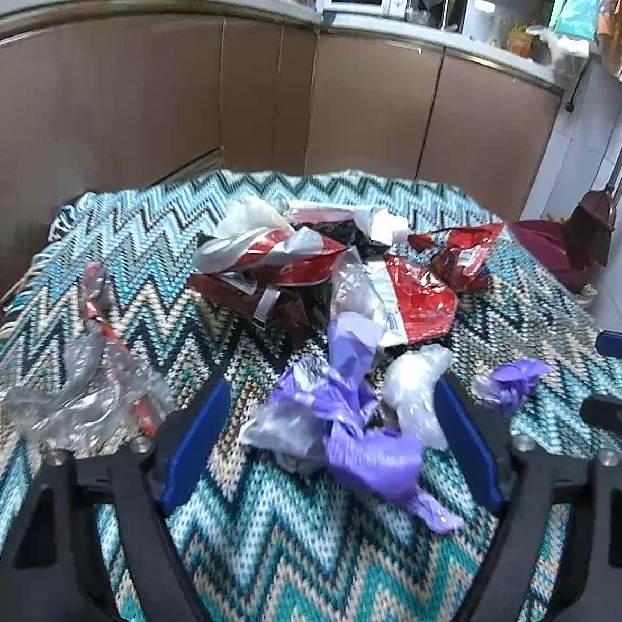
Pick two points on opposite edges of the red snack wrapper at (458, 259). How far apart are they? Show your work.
True size: about 5.8 cm
Edges: (455, 227), (461, 291)
Size in the image = sqrt((461 - 455)^2 + (291 - 227)^2) = 64 px
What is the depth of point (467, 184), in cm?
113.2
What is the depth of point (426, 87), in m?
0.943
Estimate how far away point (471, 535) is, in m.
0.135
